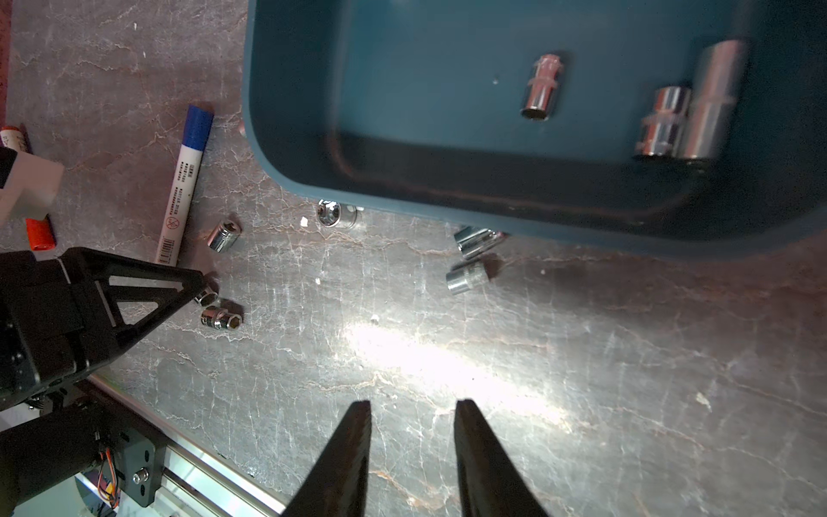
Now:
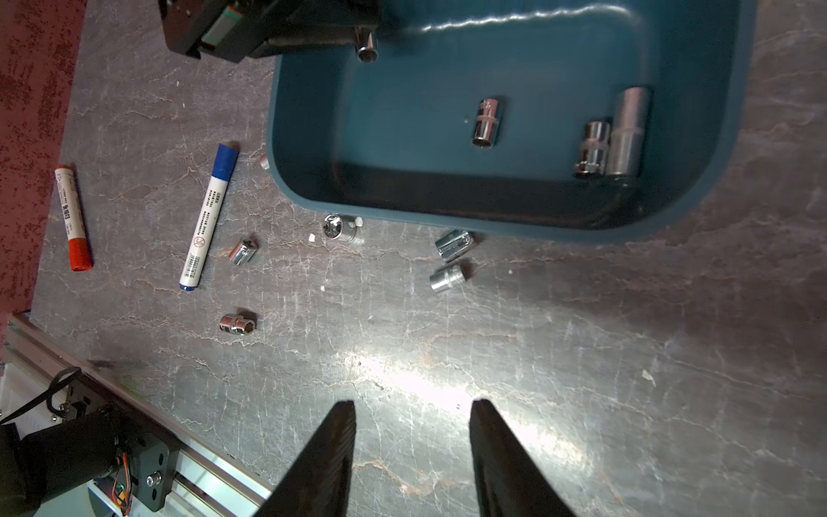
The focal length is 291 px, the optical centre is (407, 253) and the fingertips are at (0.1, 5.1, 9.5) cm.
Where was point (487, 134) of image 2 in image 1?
[543, 102]
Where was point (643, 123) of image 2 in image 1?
[736, 90]
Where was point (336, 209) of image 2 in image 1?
[330, 196]
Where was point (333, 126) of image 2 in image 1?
[327, 85]
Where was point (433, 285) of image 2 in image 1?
[450, 285]
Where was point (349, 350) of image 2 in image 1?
[349, 352]
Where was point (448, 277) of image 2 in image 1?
[468, 277]
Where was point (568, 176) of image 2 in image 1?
[625, 158]
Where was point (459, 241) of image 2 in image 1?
[484, 234]
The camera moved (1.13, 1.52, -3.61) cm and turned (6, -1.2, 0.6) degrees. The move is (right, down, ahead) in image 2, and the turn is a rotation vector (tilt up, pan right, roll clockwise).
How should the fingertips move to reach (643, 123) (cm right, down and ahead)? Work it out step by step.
Match in image 1: (736, 90)
Lens distortion: small
With the camera's turn undone = (736, 90) rotated by (-6, 1.2, -0.6) degrees = (731, 121)
Shift in x = 731 - 643 = 88 px
Pixels from centre = 731 - 407 = 324 px
Depth = (focal length * move right - pixels from centre * move ahead) / shift = (291 * 1.13 - 324 * (-3.61)) / 88 = (328.83 - (-1169.64)) / 88 = 1498.47 / 88 = 17.0 cm
Right of the camera: about 13.8 cm
Down from the camera: about -7.1 cm
Offset = (right, down, depth) - fingertips = (13.8, -7.1, 17.0) - (0.1, 5.1, 9.5) = (13.7, -12.2, 7.5) cm
Between the fingers? no
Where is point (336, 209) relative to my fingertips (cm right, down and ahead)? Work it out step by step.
Match in image 1: (330, 196)
Lens distortion: small
With the camera's turn undone = (330, 196) rotated by (-6, 1.2, -0.6) degrees = (337, 228)
Shift in y = 228 - 209 = 19 px
Pixels from centre = 228 - 253 = -25 px
Depth = (focal length * move down - pixels from centre * move ahead) / shift = (291 * 1.52 - (-25) * (-3.61)) / 19 = (442.32 - 90.25) / 19 = 352.07 / 19 = 18.5 cm
Right of the camera: about -4.6 cm
Down from the camera: about -2.6 cm
Offset = (right, down, depth) - fingertips = (-4.6, -2.6, 18.5) - (0.1, 5.1, 9.5) = (-4.7, -7.7, 9.0) cm
Between the fingers? no
